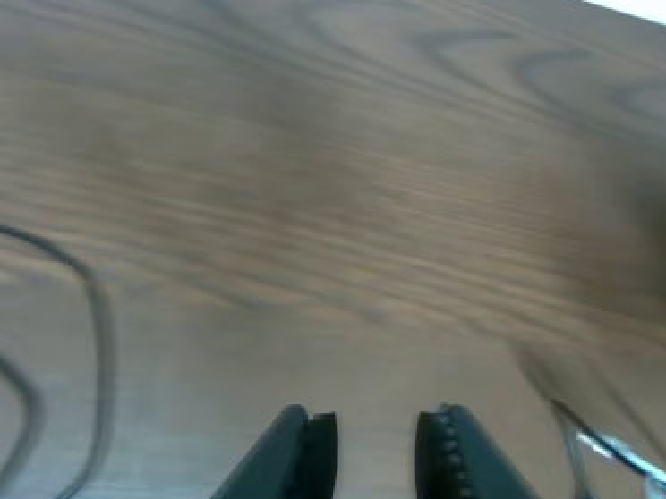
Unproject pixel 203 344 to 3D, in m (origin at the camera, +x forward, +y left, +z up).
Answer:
(0.390, 0.084, -0.062)

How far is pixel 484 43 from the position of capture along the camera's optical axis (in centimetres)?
51.4

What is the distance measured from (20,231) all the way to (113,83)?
0.12m

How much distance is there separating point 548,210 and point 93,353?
362 millimetres

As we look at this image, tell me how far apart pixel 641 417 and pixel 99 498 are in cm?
39.6

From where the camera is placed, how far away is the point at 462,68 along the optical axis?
19.71 inches

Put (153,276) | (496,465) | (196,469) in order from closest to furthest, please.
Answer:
1. (496,465)
2. (196,469)
3. (153,276)

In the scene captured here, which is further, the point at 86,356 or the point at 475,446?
the point at 86,356

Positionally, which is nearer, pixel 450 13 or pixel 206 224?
pixel 206 224

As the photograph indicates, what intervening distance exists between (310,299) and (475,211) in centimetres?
15.5

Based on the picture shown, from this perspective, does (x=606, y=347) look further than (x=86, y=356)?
Yes

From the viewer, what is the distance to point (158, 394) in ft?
1.23

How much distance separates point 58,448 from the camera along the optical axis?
0.36 meters

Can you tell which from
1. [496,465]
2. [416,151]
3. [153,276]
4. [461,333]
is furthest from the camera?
[416,151]

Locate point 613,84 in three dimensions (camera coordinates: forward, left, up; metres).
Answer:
(0.539, -0.271, 0.160)

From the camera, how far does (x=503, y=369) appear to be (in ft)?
1.42

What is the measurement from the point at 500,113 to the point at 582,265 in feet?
0.49

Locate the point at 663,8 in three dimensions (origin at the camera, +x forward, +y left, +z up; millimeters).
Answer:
(560, -338, 247)

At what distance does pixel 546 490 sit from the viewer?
1.368ft

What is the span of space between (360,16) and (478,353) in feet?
0.97

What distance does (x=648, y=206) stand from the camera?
50.9 centimetres

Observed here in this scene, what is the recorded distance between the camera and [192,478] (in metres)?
0.37

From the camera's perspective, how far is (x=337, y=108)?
18.14 inches
